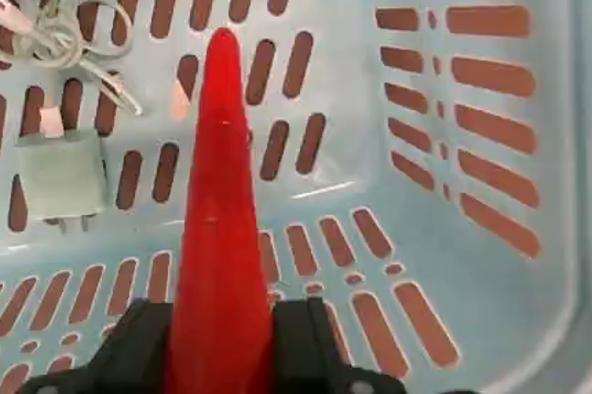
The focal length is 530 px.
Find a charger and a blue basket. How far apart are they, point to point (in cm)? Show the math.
Charger: pixel (64, 179), depth ≈ 28.4 cm
Blue basket: pixel (587, 163), depth ≈ 15.2 cm
Offset across the image ≈ 19.9 cm
Depth offset = 28.4 - 15.2 = 13.2 cm
Distance = √(offset across the image² + depth offset²) = √(19.9² + 13.2²) = 23.9 cm
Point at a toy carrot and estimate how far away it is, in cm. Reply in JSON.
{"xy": [219, 245], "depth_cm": 13.7}
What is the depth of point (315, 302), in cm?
13.6
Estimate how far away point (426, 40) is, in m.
0.23
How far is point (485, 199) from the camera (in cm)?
20.8
